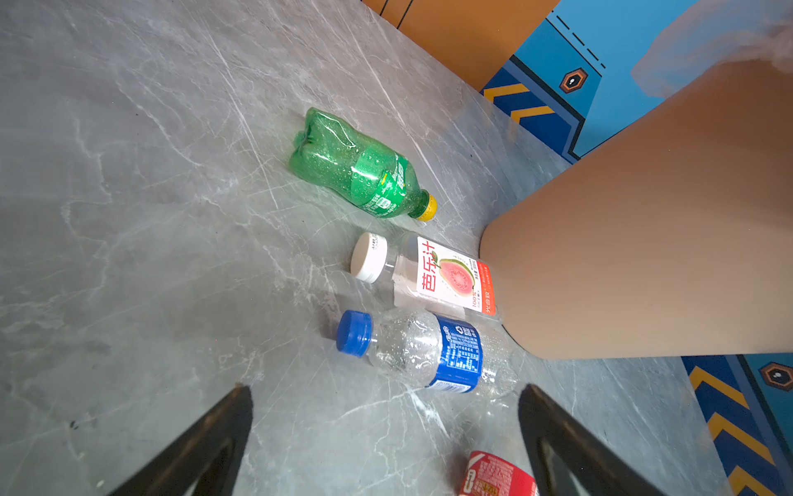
[request] If the camera focused exactly on the yellow cap seen at (430, 211), would the blue cap seen at (353, 336) be blurred because it lies behind the focus or in front of the focus?
[reply] In front of the focus
[request] In a re-render with exponential distance fog, which would show weaker contrast, the yellow cap seen at (430, 211) or the blue cap seen at (353, 336)?
[reply] The yellow cap
